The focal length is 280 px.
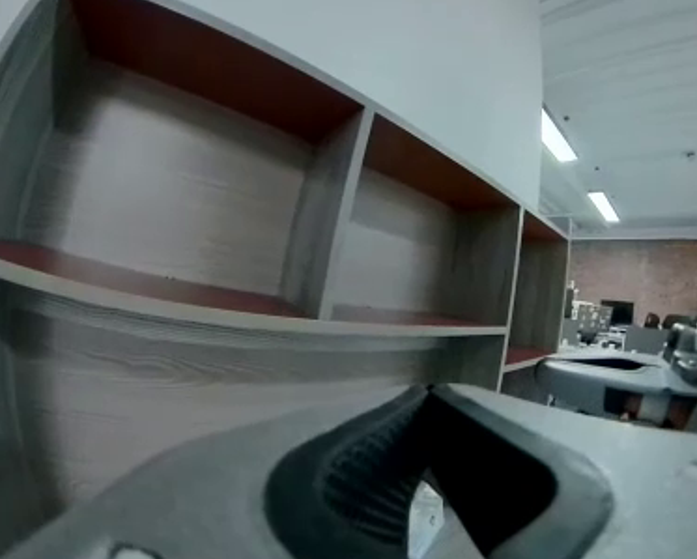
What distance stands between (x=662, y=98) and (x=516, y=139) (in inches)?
82.38

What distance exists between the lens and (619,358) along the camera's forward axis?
0.531 feet

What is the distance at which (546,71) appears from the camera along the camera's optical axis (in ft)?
4.460

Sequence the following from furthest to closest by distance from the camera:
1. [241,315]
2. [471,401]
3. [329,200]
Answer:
[329,200] → [241,315] → [471,401]

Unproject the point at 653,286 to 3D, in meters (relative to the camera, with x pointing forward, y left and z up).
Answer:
(2.698, -4.531, -0.232)

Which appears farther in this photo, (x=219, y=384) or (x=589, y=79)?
(x=589, y=79)

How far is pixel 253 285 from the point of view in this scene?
338mm

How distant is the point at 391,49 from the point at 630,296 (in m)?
5.019

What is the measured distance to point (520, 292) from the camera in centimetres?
59.6

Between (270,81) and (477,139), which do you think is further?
(477,139)

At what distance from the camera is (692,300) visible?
220.6cm

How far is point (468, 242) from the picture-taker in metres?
0.474

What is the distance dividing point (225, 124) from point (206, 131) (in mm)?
23

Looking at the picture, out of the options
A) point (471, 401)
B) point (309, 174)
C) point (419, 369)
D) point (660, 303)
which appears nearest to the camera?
point (471, 401)

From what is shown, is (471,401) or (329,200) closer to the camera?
(471,401)

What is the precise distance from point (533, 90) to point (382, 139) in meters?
0.712

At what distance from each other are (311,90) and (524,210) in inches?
14.22

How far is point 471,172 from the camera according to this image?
1.036 feet

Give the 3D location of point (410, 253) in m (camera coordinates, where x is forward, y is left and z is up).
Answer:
(0.443, -0.097, 0.042)

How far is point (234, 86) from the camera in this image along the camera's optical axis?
24.9 centimetres

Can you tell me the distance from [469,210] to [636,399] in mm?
415

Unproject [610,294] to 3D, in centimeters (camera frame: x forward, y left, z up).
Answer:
(323.7, -407.2, -33.5)

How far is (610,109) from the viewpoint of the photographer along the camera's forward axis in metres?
1.373
